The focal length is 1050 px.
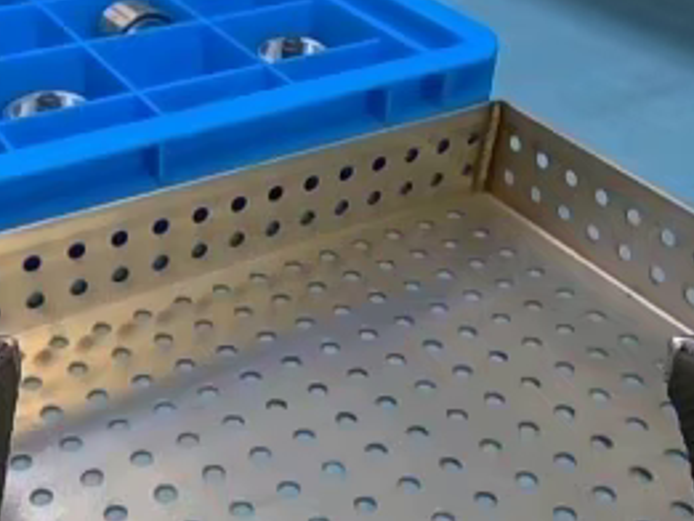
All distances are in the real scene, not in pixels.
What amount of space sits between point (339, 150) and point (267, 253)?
0.146 ft

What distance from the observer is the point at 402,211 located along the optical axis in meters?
0.40

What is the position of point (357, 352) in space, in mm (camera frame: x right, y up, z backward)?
(2, -29, -332)

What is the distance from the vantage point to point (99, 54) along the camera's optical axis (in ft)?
1.38

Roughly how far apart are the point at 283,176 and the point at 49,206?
83 millimetres

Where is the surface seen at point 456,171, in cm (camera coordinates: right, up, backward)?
(4.0, 3.4, -40.7)

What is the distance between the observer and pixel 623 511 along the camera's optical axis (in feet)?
0.95

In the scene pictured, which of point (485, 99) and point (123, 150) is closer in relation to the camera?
point (123, 150)

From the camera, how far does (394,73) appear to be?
1.205 feet

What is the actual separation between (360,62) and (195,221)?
12.9 cm

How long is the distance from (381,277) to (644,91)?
0.20 m

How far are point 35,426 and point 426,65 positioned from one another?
0.19 meters

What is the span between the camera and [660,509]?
292 mm

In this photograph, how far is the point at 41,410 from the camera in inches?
11.61

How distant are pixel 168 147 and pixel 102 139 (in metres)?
0.02

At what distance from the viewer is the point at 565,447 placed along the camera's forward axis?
30.8cm

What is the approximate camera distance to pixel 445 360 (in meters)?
0.34

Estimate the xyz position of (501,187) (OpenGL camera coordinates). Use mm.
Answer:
(58, 28, -413)

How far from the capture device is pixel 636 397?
1.082ft
